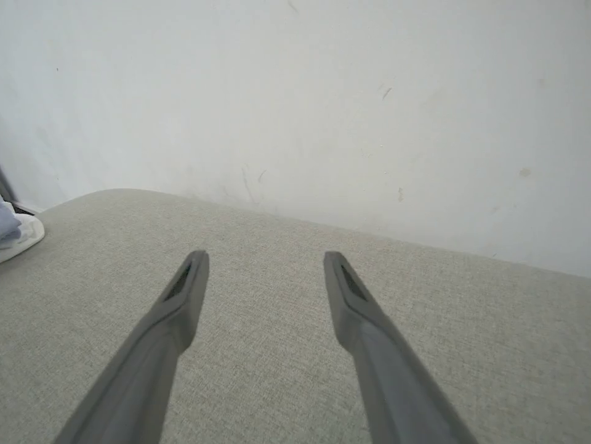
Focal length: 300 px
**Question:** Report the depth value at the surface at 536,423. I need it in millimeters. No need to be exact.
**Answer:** Approx. 150 mm

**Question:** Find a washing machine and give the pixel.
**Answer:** No washing machine visible

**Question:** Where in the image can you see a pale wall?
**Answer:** 306,111

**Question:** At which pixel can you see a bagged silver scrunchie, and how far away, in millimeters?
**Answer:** No bagged silver scrunchie in view

